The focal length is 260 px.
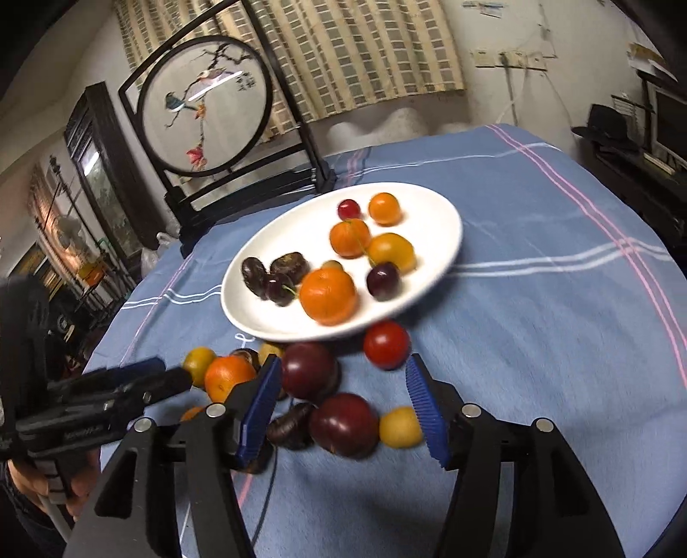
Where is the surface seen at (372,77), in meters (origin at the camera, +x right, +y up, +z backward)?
(0.103, 0.809, -0.749)

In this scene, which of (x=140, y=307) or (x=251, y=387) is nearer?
(x=251, y=387)

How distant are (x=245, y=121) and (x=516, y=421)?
550mm

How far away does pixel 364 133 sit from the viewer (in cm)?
96.5

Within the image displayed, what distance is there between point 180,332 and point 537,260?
413mm

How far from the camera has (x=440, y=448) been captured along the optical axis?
69 millimetres

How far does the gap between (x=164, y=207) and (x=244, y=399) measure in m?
1.81

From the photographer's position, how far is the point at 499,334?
162mm

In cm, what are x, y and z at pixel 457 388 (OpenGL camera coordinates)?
(7.1, -6.0, -14.7)

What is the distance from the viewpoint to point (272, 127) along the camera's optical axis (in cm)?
84.6

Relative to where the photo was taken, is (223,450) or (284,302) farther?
(284,302)

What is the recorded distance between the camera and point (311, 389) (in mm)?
160

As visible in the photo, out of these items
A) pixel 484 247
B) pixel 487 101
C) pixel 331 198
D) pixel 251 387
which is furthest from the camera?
pixel 487 101

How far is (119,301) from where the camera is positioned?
189.0 cm

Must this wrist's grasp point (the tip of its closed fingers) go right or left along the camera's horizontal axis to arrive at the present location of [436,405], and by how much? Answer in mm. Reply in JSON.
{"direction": "right", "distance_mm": 30}

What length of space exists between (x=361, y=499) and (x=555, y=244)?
0.867 ft

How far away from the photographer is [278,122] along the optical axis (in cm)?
83.4

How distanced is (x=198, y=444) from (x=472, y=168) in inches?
18.12

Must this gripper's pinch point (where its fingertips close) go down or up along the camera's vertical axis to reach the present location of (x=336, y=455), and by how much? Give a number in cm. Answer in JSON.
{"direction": "down", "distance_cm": 6.4}

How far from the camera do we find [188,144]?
395 mm

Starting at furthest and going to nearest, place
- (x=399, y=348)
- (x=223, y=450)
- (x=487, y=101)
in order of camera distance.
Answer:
(x=487, y=101) → (x=399, y=348) → (x=223, y=450)

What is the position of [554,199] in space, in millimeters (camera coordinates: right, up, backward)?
(255, 113, -232)

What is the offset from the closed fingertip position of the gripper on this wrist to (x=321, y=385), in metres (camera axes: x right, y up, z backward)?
(-0.016, -0.023, -0.032)

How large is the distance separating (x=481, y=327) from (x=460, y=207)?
182 millimetres

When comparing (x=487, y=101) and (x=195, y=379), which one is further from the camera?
(x=487, y=101)

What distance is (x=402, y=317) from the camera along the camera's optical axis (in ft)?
0.67

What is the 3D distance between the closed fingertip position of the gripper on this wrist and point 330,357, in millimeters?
43
